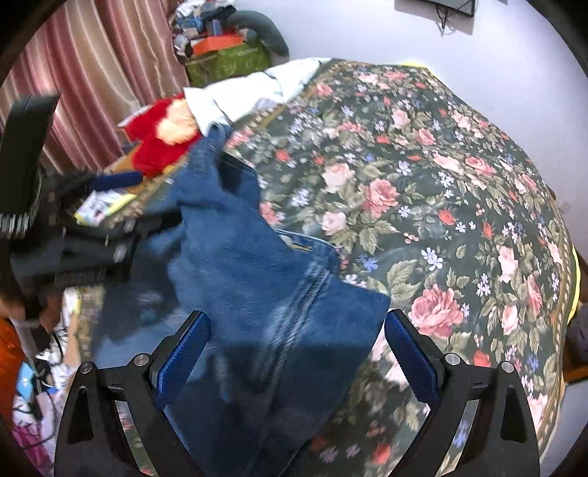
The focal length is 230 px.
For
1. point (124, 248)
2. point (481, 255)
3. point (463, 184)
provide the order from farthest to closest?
point (463, 184), point (481, 255), point (124, 248)

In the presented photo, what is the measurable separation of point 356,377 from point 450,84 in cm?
141.3

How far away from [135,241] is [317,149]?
316 millimetres

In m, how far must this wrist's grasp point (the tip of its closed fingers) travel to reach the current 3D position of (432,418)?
0.096

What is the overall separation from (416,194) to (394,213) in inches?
1.62

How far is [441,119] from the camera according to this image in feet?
1.254

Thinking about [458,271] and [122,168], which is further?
[122,168]

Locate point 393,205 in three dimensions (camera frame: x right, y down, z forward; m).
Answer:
(0.121, -0.053, 0.259)

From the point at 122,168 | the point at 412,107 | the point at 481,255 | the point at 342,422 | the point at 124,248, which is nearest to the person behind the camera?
the point at 124,248

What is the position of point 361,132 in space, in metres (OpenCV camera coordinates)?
(0.124, -0.219, 0.374)

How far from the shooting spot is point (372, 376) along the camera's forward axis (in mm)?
167

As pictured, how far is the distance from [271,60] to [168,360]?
1809mm

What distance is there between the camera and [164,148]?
411 mm

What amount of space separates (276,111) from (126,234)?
0.414 m

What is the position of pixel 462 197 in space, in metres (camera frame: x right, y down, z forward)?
(0.211, -0.064, 0.224)

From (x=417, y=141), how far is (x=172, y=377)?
514mm

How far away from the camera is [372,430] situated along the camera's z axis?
13.4 centimetres

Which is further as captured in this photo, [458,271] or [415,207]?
[415,207]

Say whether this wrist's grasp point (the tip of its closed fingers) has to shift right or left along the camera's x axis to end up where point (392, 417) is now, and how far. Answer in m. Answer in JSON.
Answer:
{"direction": "right", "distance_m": 0.080}

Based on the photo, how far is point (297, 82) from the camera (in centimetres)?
48.9

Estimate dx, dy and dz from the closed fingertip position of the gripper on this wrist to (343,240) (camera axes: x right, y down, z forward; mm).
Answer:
(56, -45, 138)

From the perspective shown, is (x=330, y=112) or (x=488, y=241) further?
(x=330, y=112)

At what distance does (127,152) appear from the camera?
0.750 m

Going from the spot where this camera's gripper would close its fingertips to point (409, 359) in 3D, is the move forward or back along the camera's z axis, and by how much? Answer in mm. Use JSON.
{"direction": "back", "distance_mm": 46}

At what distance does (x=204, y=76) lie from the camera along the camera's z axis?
3.551 feet

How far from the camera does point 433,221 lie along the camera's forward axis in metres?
0.231

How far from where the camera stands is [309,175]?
32.0 centimetres
